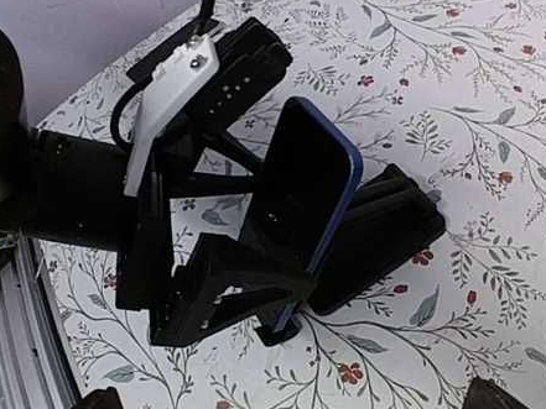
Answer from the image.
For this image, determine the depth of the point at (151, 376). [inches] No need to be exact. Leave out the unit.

12

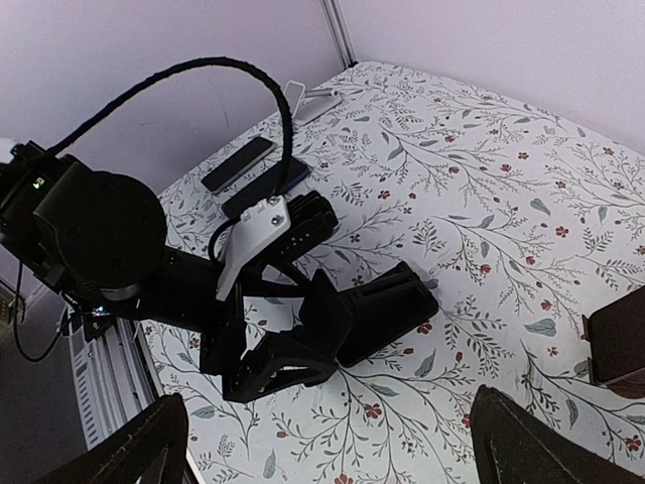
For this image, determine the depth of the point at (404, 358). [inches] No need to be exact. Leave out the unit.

12

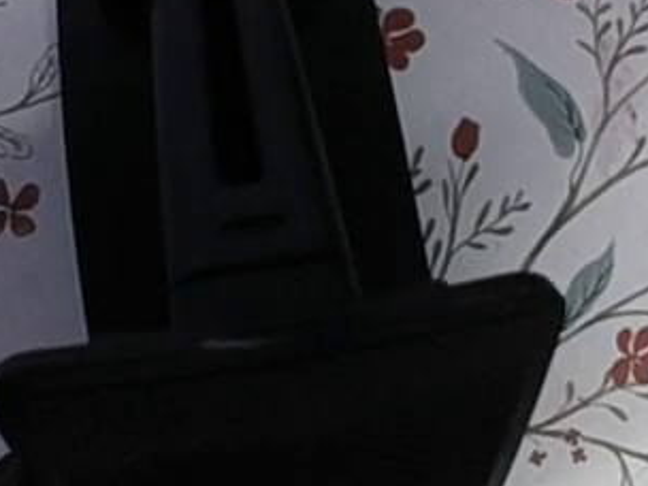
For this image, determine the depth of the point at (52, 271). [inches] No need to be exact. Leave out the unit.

6

